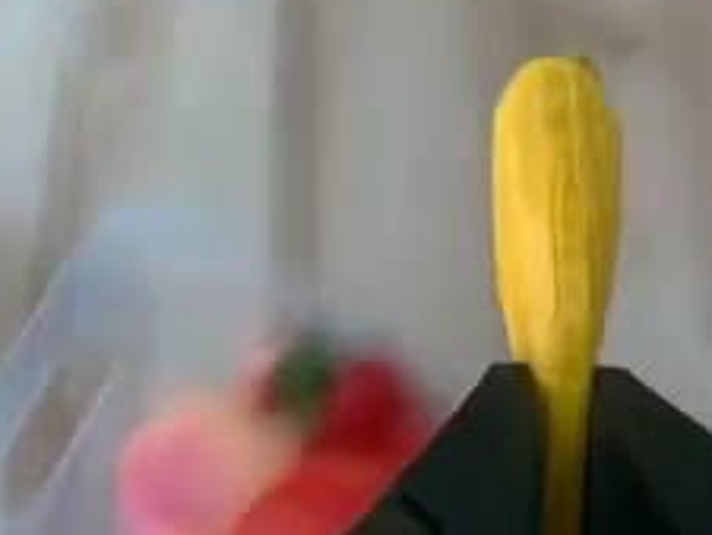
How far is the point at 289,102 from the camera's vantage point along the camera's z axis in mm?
355

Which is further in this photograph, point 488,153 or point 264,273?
point 264,273

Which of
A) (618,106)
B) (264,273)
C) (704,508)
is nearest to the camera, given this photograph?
(704,508)

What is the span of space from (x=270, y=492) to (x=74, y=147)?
7.86 inches

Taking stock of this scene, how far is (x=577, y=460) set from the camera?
0.09 m

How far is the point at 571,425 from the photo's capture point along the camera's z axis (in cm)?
9.2

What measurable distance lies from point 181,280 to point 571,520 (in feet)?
0.89

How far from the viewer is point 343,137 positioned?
13.28 inches

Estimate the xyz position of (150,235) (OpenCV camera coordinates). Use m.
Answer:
(-0.070, -0.011, 0.366)

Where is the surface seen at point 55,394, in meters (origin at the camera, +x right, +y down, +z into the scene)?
(-0.101, 0.043, 0.361)

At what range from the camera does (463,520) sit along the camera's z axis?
0.232ft

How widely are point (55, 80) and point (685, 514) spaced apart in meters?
0.39

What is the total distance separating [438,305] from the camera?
29.9 centimetres

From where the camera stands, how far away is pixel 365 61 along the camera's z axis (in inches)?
13.54

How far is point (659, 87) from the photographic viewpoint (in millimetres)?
286

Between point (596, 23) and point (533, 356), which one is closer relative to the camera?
point (533, 356)

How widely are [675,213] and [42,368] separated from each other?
223mm

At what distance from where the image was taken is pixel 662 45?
11.42 inches

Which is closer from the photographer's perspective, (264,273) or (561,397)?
(561,397)

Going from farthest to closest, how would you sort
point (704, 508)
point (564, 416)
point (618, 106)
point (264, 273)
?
point (264, 273), point (618, 106), point (564, 416), point (704, 508)

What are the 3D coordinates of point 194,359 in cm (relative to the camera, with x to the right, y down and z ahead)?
(-5.0, 2.9, 33.7)

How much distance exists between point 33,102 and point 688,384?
0.29 metres

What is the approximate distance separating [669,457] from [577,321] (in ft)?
0.07
